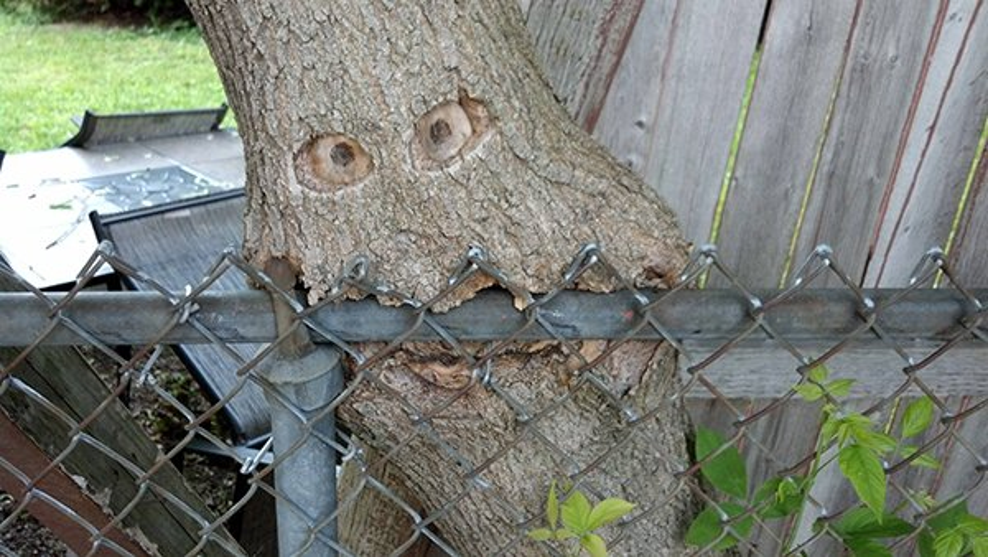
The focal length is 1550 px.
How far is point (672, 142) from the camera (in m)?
1.06
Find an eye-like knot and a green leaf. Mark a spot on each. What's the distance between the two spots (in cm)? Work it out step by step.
Eye-like knot: pixel (448, 132), depth ~ 78.1 cm
Green leaf: pixel (722, 463), depth ~ 89.1 cm
Gap in the image plane ~ 23.6 cm
Depth gap = 89.1 - 78.1 = 11.0 cm
Straight-line distance = sqrt(gap in the image plane**2 + depth gap**2) = sqrt(23.6**2 + 11.0**2) = 26.0 cm
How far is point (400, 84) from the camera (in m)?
0.76
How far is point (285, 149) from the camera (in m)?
0.77
